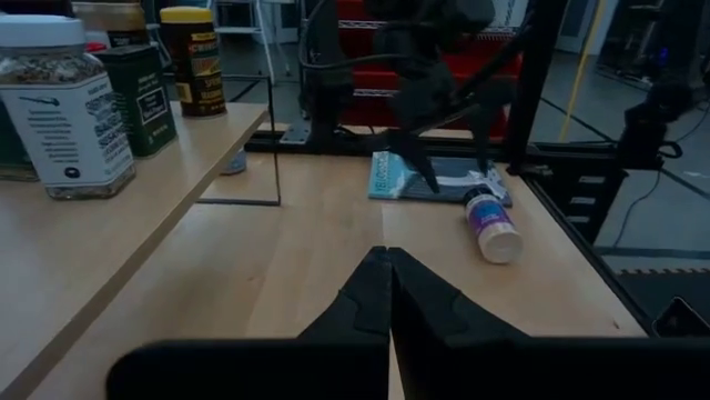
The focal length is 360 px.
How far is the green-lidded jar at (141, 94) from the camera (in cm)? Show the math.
Actual size ≈ 8.3 cm
Endpoints: (124, 47), (162, 147)
Size in the image = √((162 - 124)² + (147 - 47)²) = 107 px
Depth = focal length × actual size / size in the image = 360 × 8.3 / 107 = 27.9 cm
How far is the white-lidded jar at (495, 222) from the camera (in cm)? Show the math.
Actual size ≈ 4.3 cm
Endpoints: (474, 233), (508, 216)
Size in the image = √((508 - 474)² + (233 - 216)²) = 38 px
Depth = focal length × actual size / size in the image = 360 × 4.3 / 38 = 40.7 cm
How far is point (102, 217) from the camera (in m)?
0.220
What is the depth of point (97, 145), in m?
0.221
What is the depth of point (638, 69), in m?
4.659
